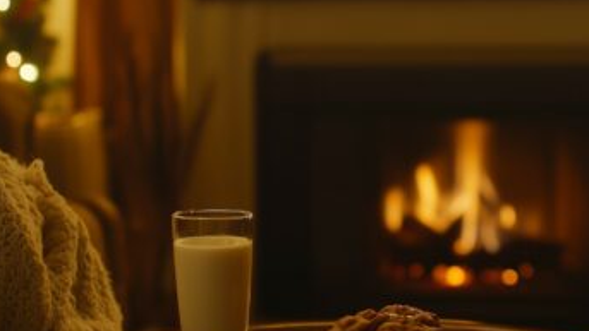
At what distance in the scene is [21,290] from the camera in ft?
3.40

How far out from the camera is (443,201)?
3.23 metres

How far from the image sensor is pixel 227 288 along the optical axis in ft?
3.68

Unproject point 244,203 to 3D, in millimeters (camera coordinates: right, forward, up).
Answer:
(-135, 3244, -102)

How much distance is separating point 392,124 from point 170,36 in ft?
2.49

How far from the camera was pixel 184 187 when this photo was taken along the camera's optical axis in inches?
129

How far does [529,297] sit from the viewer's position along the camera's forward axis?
312cm

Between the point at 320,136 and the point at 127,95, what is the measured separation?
57 centimetres

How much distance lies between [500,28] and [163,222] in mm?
1037

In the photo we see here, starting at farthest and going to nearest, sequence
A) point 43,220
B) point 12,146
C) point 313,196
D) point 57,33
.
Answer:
point 57,33 → point 313,196 → point 12,146 → point 43,220

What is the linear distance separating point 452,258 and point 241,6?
882mm

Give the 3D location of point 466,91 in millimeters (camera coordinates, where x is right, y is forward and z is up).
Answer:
(451, 3156, 194)

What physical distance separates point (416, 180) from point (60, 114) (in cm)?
119

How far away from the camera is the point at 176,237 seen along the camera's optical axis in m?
1.15

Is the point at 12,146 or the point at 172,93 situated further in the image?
the point at 172,93

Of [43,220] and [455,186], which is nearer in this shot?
[43,220]

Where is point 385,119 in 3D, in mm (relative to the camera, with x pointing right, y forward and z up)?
(241, 3186, 123)

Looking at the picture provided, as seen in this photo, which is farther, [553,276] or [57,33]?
[57,33]

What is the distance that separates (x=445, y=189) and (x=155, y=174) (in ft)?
2.56

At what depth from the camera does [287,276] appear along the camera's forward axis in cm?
318

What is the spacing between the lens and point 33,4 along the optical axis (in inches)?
143

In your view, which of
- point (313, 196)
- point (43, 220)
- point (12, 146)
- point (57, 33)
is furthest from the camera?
point (57, 33)

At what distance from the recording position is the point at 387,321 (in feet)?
3.36
